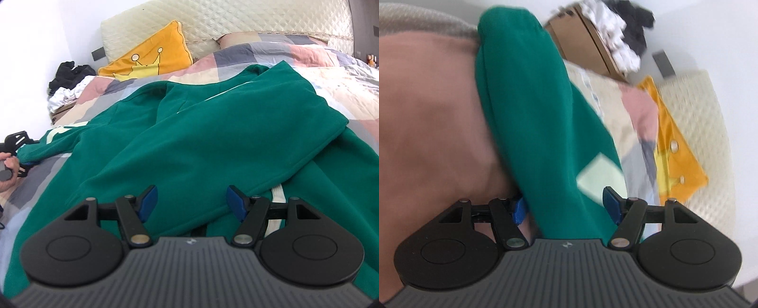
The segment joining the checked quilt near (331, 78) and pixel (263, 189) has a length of 63 cm.
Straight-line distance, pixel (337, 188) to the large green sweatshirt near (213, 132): 16 cm.
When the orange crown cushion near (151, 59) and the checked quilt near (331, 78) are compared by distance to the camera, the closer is the checked quilt.
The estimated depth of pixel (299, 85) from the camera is 25 cm.
